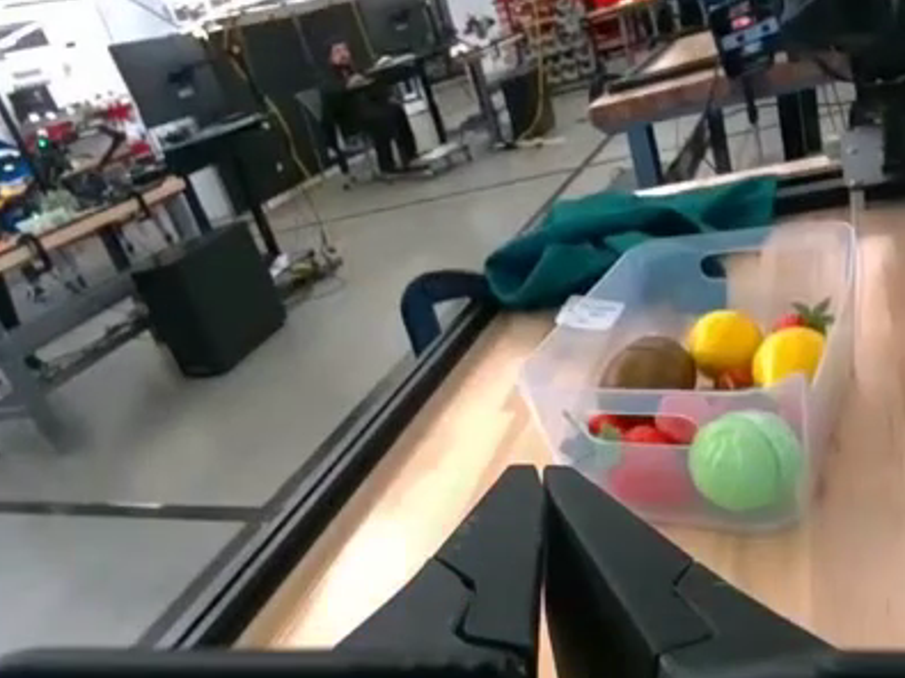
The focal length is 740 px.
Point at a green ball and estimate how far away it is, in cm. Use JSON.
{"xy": [750, 461], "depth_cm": 31.0}
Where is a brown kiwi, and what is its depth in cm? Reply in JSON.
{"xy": [649, 363], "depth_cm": 41.5}
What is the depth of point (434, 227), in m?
4.70
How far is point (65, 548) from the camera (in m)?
2.48
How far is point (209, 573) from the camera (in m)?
2.08
